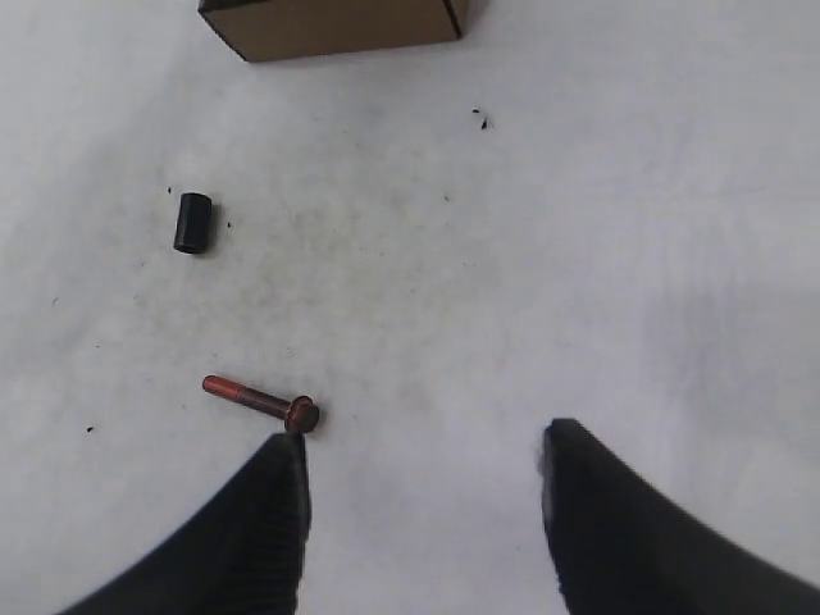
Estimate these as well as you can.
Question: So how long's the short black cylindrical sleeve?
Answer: Estimated 3.6 cm.

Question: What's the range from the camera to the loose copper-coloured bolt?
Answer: The camera is 33.7 cm from the loose copper-coloured bolt.

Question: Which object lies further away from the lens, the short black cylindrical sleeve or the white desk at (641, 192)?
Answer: The short black cylindrical sleeve is further away.

